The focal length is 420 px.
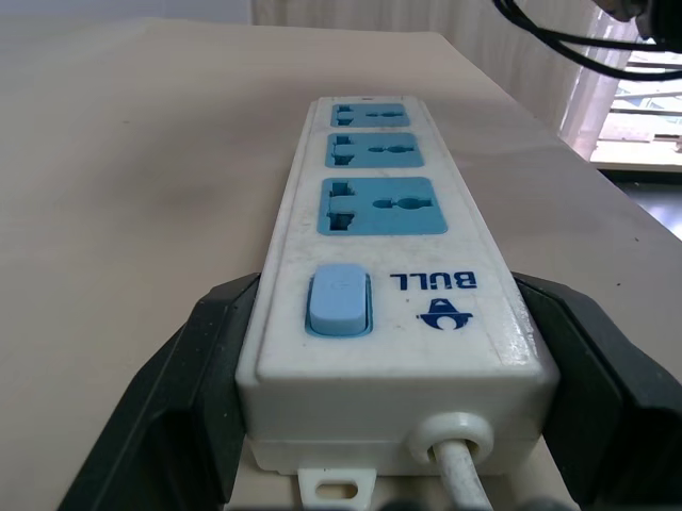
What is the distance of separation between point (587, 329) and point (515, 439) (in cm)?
2.6

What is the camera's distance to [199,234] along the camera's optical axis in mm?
166

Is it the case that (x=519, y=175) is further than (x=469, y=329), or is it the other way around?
(x=519, y=175)

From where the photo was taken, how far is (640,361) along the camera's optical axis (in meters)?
0.06

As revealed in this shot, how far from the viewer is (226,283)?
0.10 meters

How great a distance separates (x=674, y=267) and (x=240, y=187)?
0.18 m

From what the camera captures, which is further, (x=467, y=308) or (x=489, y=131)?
(x=489, y=131)

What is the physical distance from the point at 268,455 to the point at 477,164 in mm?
189

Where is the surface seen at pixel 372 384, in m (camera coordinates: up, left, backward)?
(-0.022, -0.005, -0.073)

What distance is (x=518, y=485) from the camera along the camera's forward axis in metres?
0.09

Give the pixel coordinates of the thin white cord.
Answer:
(461,479)

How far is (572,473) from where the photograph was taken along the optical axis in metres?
0.07

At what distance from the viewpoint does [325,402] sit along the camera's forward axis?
0.245ft

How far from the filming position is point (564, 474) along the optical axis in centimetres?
7.3

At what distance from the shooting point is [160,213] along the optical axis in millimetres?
178

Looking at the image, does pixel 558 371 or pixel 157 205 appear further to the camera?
pixel 157 205

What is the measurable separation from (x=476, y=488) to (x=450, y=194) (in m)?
0.08

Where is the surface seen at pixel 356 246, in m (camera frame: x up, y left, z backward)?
(0.002, -0.004, -0.103)
